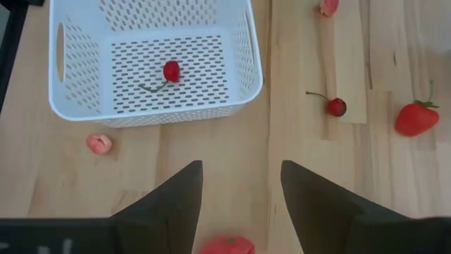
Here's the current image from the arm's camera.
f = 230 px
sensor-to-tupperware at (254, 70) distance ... 23.1 centimetres.
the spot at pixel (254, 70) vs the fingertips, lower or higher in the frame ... Higher.
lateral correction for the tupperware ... Right.
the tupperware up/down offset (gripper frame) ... Up 2.9 centimetres.
